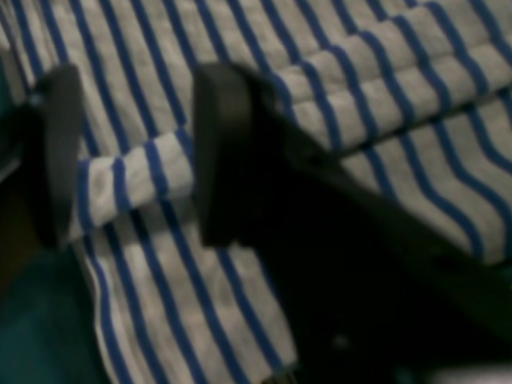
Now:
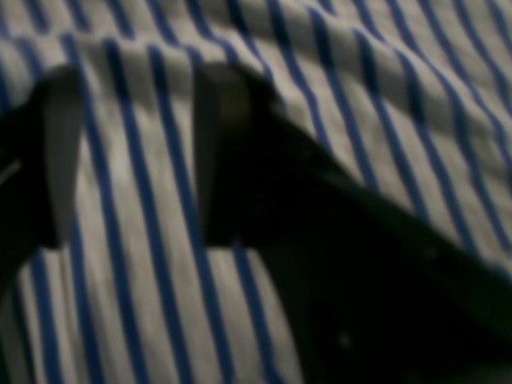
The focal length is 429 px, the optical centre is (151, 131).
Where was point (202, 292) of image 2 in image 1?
[155, 73]
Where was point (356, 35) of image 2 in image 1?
out of view
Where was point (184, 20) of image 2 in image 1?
out of view
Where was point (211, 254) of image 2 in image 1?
[160, 47]
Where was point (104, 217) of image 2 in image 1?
[79, 34]
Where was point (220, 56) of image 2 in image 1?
out of view
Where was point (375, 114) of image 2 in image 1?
out of view
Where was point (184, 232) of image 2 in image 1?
[138, 35]
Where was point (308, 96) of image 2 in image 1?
out of view
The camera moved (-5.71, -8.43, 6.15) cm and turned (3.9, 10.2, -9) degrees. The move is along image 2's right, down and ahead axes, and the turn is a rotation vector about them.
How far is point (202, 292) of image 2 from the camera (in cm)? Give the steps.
In image 1: (155, 73)
Lens distortion: small
Corrected for the turn = (155, 73) rotated by (-3.9, -10.2, 9) degrees = (85, 97)
Shift in y = 97 - 292 = -195 px
Pixels from centre = 97 - 131 = -34 px
Depth = (focal length * move down - pixels from centre * move ahead) / shift = (429 * (-8.43) - (-34) * 6.15) / (-195) = (-3616.47 - (-209.1)) / (-195) = -3407.37 / (-195) = 17.5 cm
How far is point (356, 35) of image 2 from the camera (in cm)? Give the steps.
In image 1: out of view, so can't triangulate
Estimated depth: about 20.8 cm
